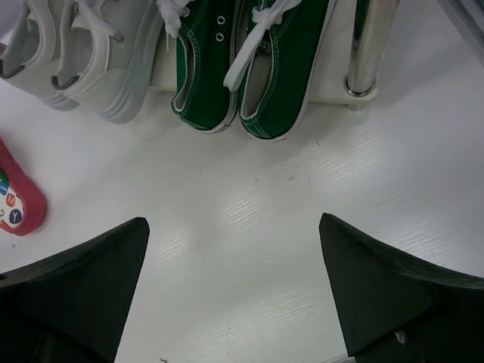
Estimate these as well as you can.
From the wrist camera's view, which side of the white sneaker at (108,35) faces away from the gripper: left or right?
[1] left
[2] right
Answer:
1
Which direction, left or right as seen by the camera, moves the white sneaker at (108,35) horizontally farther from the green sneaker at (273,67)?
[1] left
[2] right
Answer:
1
